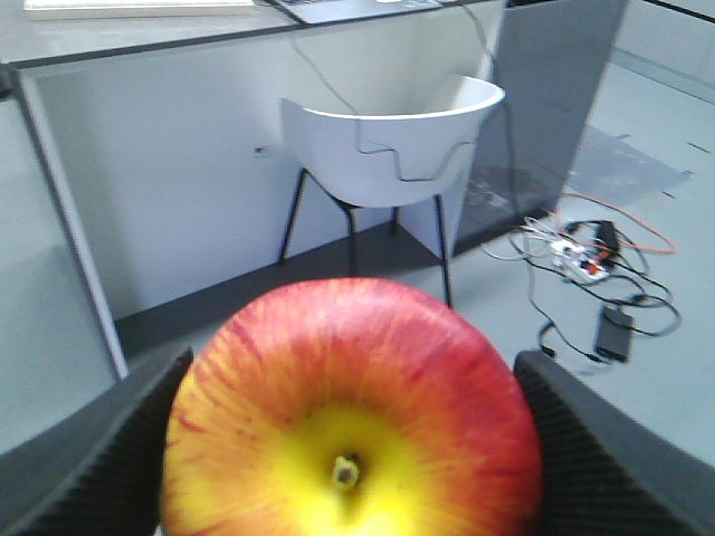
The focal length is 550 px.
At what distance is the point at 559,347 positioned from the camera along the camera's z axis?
1756mm

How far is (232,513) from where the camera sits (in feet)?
0.294

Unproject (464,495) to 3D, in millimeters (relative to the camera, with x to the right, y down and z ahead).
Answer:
(18, 40, 90)

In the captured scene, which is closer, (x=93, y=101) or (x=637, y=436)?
(x=637, y=436)

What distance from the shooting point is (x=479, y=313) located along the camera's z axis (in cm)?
185.5

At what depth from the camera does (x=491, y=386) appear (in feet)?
0.327

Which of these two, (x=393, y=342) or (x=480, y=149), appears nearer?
(x=393, y=342)

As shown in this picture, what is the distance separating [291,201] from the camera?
1824 millimetres

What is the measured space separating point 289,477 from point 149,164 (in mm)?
1493

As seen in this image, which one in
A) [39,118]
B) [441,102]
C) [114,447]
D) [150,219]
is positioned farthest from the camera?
[441,102]

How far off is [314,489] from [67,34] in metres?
1.136

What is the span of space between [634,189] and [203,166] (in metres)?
1.951

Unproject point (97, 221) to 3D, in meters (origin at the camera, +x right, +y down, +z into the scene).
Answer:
(-0.687, -0.076, 1.479)

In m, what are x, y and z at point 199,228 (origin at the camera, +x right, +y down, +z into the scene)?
(-0.477, -0.066, 1.683)

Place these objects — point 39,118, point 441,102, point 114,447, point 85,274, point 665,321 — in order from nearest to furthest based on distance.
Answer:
point 114,447 < point 39,118 < point 85,274 < point 441,102 < point 665,321

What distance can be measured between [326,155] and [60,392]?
953 millimetres

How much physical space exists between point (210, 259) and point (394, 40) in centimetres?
89.4

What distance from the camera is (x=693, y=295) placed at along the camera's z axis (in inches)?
78.24

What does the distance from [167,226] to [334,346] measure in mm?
1612

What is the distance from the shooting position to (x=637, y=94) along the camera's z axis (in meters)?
3.381

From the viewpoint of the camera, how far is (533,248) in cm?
213.7

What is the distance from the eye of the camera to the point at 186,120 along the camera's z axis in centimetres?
144.3

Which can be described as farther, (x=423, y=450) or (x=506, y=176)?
(x=506, y=176)
